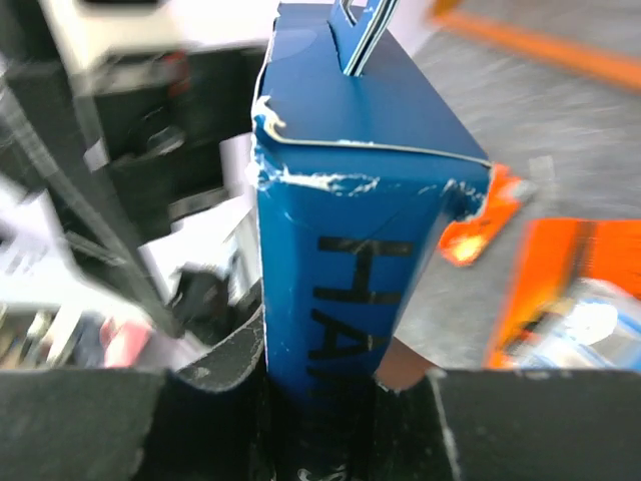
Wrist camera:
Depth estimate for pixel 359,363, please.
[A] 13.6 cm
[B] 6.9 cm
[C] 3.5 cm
B
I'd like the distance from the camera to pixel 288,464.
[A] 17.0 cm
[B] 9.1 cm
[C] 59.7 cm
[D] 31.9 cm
B
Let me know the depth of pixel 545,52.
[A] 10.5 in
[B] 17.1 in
B
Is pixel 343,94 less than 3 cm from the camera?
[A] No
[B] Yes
A
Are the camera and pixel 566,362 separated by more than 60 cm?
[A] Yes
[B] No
B
